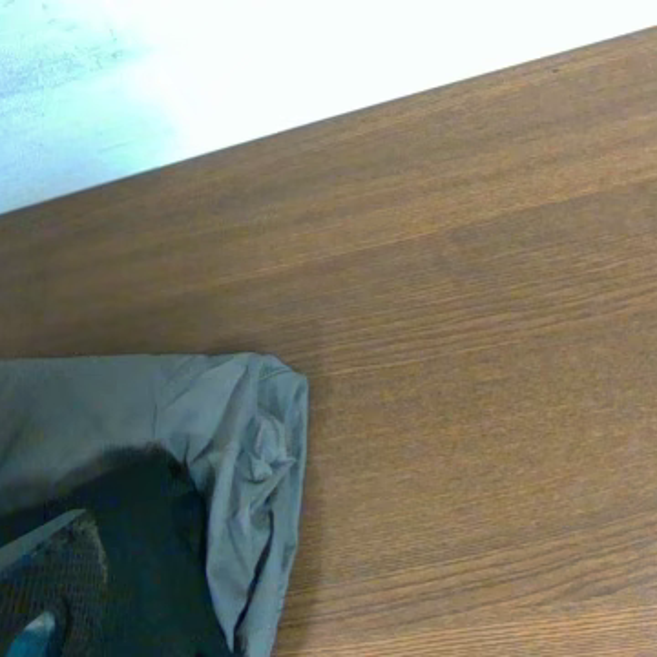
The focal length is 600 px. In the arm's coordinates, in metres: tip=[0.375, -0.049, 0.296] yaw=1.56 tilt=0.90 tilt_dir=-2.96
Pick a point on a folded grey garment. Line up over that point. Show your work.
Folded grey garment: pixel (157, 438)
Spot straight below the gripper: (508, 579)
Error right in the image ≈ -0.231 m
Error up in the image ≈ 0.089 m
Image right, in the arm's axes = (cos(yaw), sin(yaw)) = (cos(1.56), sin(1.56)) = (0.011, 1.000)
Image up, in the arm's axes = (-sin(yaw), cos(yaw)) = (-1.000, 0.011)
Move = error right * image right + error up * image up = -0.231 * (0.011, 1.000) + 0.089 * (-1.000, 0.011) = (-0.092, -0.230) m
New position = tip + move = (0.375, -0.049) + (-0.092, -0.230) = (0.283, -0.279) m
Distance to move = sqrt((-0.092)^2 + (-0.230)^2) = 0.248 m
Lined up to begin with (within 0.02 m)? 0.248 >= 0.02, so no
